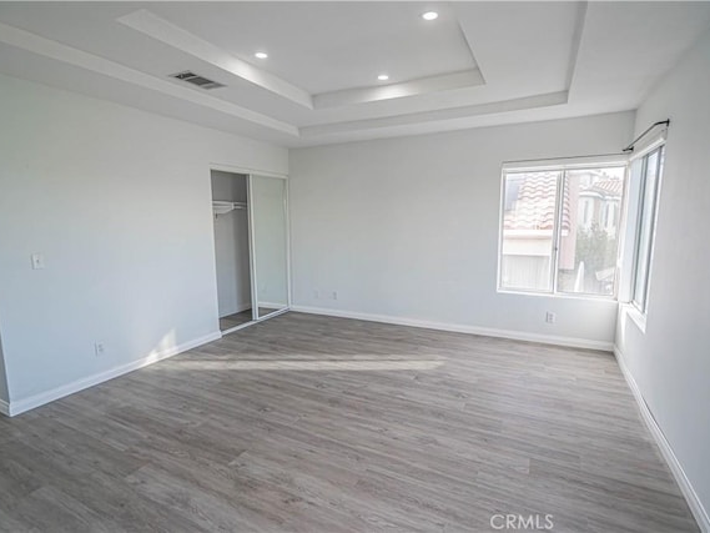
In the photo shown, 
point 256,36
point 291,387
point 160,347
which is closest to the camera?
point 256,36

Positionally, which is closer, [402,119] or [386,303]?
[402,119]

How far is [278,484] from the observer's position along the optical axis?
231 centimetres

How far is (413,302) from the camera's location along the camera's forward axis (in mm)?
5394

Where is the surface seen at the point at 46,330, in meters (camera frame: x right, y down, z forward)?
(-2.50, 0.52, 3.20)

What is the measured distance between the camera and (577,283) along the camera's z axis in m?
4.61

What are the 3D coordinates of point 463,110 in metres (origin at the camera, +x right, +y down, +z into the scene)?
(1.12, -1.61, 4.15)

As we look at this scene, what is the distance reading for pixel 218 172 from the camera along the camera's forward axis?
5.73 metres

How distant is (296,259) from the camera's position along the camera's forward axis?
20.2 feet

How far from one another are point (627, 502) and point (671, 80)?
280 centimetres

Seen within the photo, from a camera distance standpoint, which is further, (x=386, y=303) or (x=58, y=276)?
(x=386, y=303)

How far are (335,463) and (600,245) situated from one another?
12.2 feet

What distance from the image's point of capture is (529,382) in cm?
363

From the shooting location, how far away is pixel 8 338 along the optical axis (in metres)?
2.98

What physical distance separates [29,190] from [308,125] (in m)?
2.95

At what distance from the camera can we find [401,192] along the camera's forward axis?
5261 millimetres

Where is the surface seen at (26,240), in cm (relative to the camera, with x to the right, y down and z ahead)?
(-253, -20, 304)

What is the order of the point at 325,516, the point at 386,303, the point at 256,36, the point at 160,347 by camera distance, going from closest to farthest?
the point at 325,516 → the point at 256,36 → the point at 160,347 → the point at 386,303

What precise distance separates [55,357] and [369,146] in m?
4.15

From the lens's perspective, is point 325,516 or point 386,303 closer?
point 325,516

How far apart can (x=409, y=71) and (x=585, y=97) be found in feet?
5.24

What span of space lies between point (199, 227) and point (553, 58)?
12.4 ft

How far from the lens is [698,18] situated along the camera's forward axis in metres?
2.19
